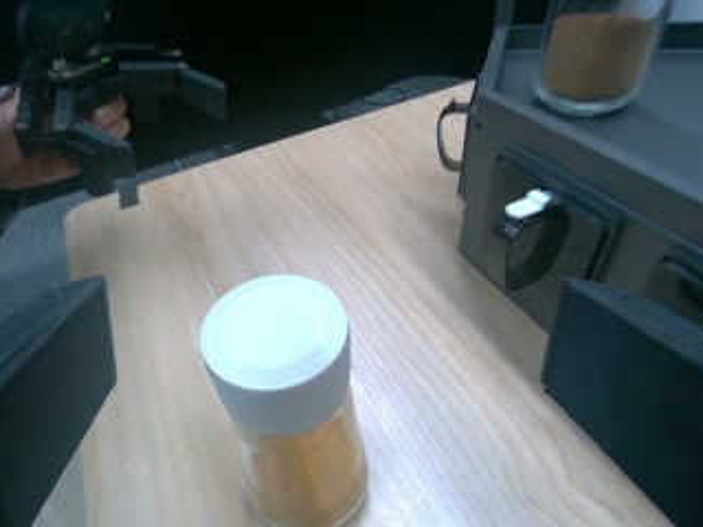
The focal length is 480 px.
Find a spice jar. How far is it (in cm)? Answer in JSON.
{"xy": [286, 400], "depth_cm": 18.9}
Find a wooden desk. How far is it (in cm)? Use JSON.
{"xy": [337, 220], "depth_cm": 50.4}
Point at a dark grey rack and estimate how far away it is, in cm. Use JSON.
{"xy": [589, 165], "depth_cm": 27.0}
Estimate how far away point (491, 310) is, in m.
0.379
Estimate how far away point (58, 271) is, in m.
1.521
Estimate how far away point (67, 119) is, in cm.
31.4
